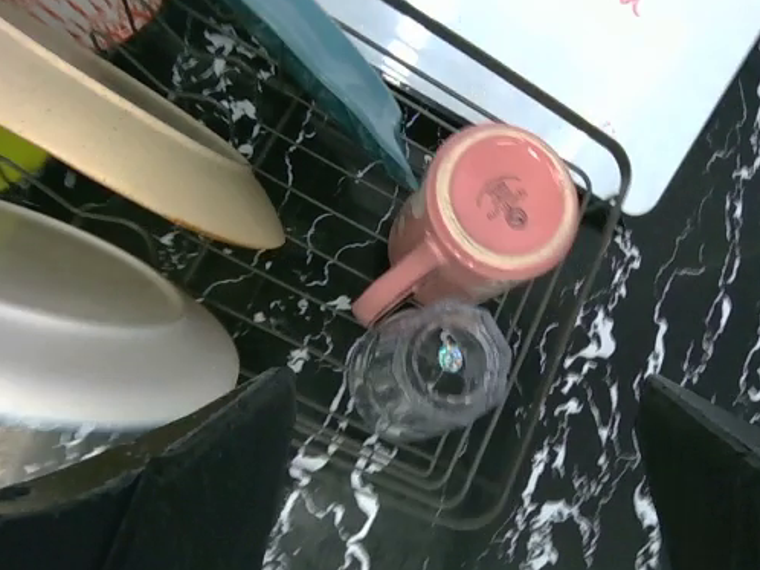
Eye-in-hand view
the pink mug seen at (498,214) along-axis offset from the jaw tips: 15.8 cm
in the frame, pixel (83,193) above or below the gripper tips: above
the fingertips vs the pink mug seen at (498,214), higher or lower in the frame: lower
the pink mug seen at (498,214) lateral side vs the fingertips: right
